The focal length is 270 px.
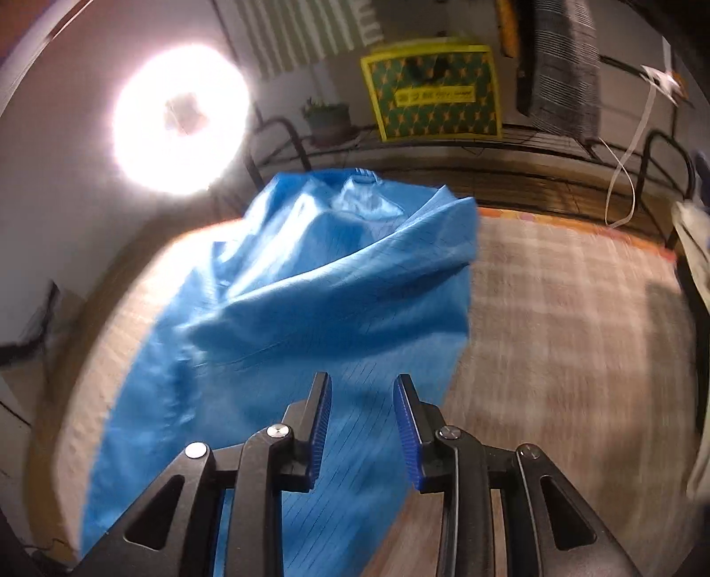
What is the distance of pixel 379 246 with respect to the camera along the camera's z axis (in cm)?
18.2

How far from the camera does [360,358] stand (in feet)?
0.569

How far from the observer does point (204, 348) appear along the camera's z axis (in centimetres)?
20.6

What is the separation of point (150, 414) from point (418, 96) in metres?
0.774

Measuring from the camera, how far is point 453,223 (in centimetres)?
18.6

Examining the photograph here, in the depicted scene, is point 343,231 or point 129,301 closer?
point 343,231

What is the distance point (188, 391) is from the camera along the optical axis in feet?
0.640

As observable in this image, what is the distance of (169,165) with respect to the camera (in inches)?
14.60

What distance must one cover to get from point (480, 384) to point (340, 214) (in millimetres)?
175

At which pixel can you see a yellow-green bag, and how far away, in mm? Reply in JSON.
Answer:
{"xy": [433, 93], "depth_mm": 488}

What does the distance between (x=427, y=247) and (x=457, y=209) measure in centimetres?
4.2

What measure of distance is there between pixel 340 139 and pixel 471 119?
1.402ft

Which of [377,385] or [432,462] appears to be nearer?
[432,462]

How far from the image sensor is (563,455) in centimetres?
10.5

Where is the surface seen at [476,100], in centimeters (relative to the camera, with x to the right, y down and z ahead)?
(29.0, -50.1, 46.9)

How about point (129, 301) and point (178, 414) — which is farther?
point (129, 301)

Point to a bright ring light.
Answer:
(178, 120)

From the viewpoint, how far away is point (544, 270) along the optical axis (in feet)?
0.614

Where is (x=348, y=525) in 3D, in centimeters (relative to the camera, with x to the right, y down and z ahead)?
(-0.4, 11.0, 10.7)

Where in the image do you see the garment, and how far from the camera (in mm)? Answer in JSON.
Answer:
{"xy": [311, 311], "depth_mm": 186}
